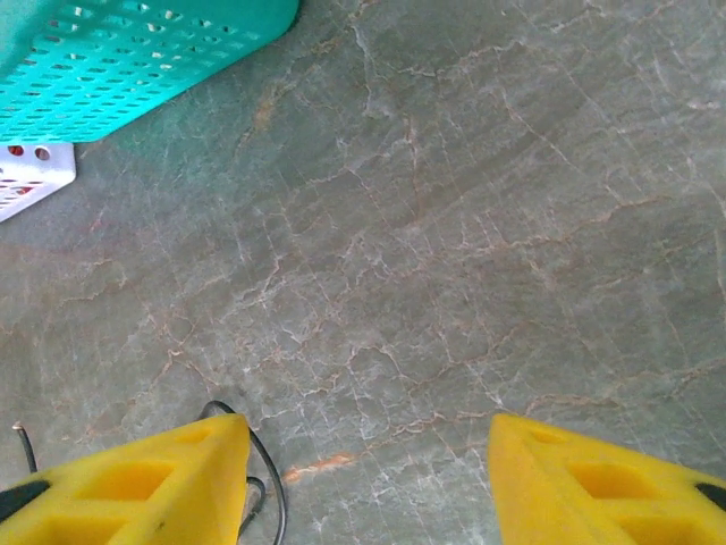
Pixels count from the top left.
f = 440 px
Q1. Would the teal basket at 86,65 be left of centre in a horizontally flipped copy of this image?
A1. No

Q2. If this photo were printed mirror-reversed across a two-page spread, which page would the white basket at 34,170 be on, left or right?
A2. Right

